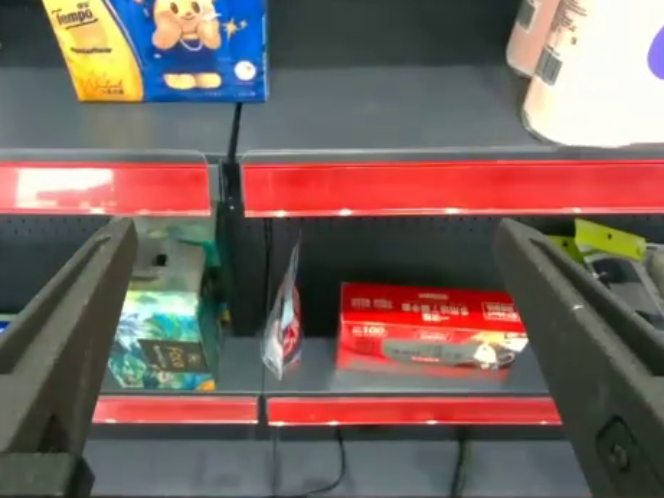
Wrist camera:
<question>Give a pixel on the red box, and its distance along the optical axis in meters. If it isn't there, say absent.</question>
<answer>(431, 328), 0.604 metres</answer>
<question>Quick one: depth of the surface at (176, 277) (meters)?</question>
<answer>roughly 0.520 metres</answer>
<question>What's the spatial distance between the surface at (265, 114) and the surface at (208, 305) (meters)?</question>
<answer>roughly 0.273 metres</answer>
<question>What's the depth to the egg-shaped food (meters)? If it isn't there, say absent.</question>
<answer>absent</answer>
